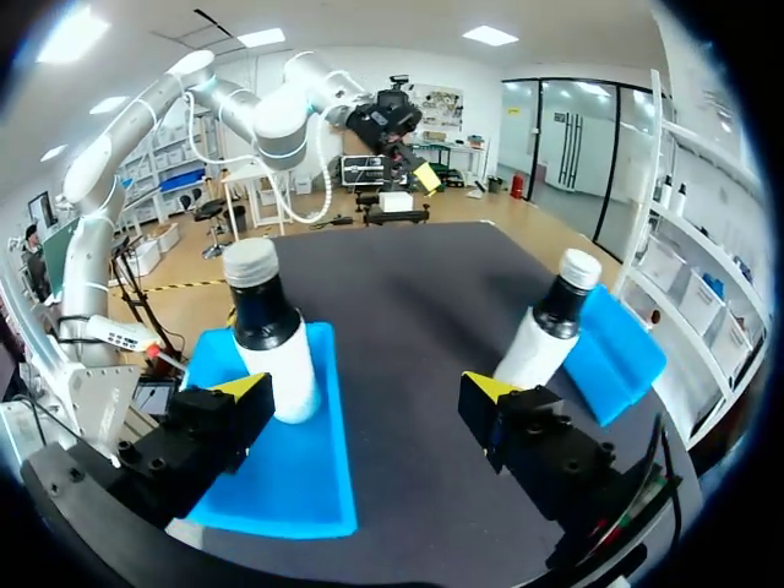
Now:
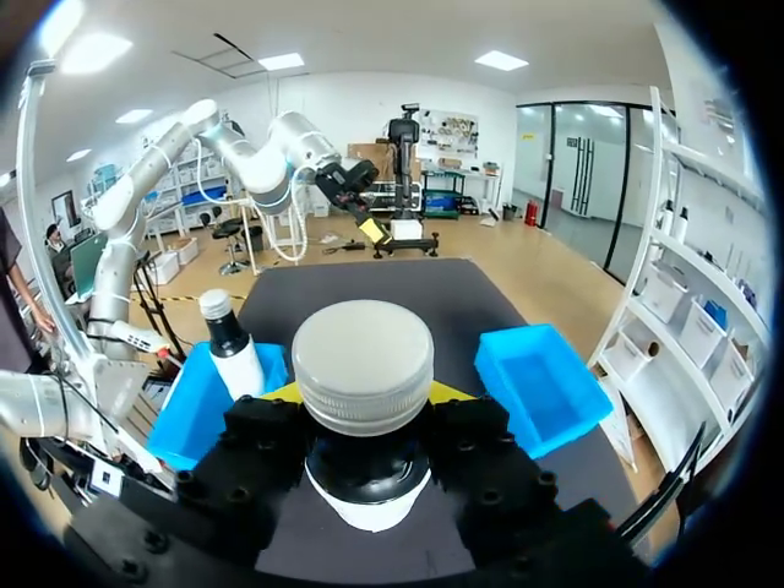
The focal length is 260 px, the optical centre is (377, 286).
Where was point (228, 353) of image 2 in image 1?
[269, 343]
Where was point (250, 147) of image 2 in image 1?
[254, 96]
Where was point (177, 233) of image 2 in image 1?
[156, 221]
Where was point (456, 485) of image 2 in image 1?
on the gripper
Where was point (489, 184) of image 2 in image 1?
[474, 157]
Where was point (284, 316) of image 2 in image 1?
[305, 289]
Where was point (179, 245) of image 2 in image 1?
[159, 232]
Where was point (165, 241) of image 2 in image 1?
[145, 230]
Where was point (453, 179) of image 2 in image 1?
[439, 152]
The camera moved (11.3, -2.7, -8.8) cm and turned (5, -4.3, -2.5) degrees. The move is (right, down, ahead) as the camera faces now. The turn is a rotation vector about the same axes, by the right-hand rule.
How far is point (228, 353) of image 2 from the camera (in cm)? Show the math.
In image 1: (269, 343)
Lens distortion: too large to triangulate
Estimated depth ≈ 27.3 cm
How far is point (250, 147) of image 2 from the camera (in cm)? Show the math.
In image 1: (254, 96)
Lens distortion: too large to triangulate
Estimated depth ≈ 56.1 cm
